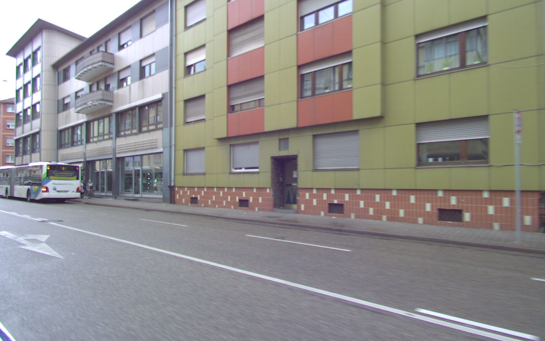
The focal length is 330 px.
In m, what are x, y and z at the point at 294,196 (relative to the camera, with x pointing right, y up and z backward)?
(1.04, -1.22, -15.89)

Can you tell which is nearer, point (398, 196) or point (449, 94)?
point (449, 94)

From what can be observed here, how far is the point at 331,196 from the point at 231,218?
4.29 meters

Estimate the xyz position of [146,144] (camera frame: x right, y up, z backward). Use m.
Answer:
(-8.92, 1.79, -22.86)

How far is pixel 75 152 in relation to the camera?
103 feet

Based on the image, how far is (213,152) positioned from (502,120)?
13.2m

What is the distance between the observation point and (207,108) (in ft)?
61.7

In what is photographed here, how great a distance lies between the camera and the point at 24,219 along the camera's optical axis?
12.2 meters

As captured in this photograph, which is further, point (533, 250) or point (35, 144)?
point (35, 144)

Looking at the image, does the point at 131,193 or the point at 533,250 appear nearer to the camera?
the point at 533,250

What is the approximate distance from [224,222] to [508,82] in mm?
10293

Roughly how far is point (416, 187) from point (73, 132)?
32980 millimetres

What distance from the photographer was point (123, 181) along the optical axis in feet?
86.9

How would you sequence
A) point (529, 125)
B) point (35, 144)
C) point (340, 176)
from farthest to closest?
point (35, 144) → point (340, 176) → point (529, 125)

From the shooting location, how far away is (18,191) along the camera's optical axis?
84.0ft

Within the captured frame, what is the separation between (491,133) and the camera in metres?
10.5

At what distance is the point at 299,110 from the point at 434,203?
253 inches

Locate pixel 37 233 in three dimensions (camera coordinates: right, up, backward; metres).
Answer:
(-6.48, -1.69, -8.72)

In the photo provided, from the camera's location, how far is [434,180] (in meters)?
11.2

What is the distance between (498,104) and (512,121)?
2.02 ft

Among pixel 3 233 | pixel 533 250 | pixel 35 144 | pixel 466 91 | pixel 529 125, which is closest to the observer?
pixel 533 250

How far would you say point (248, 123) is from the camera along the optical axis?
1635 centimetres

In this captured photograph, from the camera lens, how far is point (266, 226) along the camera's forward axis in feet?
38.4
